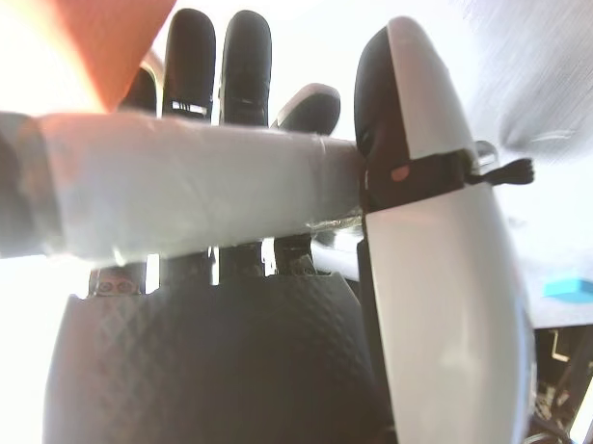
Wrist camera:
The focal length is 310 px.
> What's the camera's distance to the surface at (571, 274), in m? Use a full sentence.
The depth of the surface at (571, 274) is 0.311 m.
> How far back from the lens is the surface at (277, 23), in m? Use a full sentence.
The z-distance from the camera to the surface at (277, 23) is 0.157 m.
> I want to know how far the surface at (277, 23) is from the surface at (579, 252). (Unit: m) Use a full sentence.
The 3D distance between the surface at (277, 23) and the surface at (579, 252) comes to 0.317 m.
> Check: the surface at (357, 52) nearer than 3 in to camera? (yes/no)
no
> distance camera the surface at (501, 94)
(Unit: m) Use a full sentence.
The distance from the camera to the surface at (501, 94) is 0.154 m.
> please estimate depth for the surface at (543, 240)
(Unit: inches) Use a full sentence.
From the viewpoint of this photo, the surface at (543, 240) is 10.6 in away.
